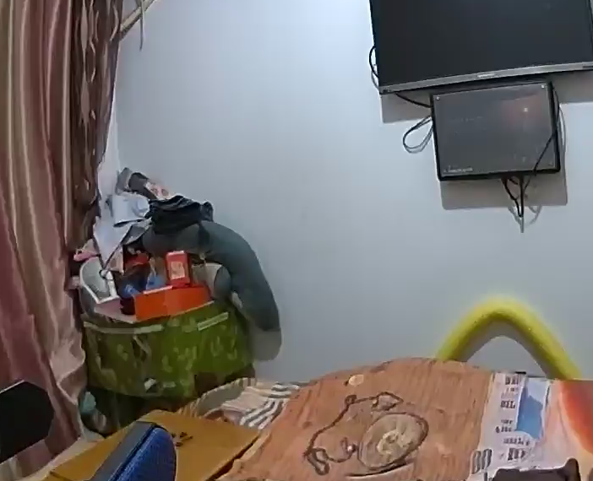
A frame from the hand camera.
Question: Quick one: depth of the spot at pixel (173, 148)? Round it.
Answer: 2.3 m

Question: Quick one: depth of the spot at pixel (137, 332)? Round it.
Answer: 1.8 m

Question: Quick one: depth of the spot at pixel (169, 128)? Round it.
Answer: 2.3 m

Question: Quick one: depth of the spot at pixel (32, 82)? Round it.
Answer: 2.0 m

Question: Quick one: depth of the spot at pixel (304, 438)? Round it.
Answer: 0.9 m

Question: Quick one: depth of the spot at pixel (90, 137)? Round it.
Answer: 2.3 m

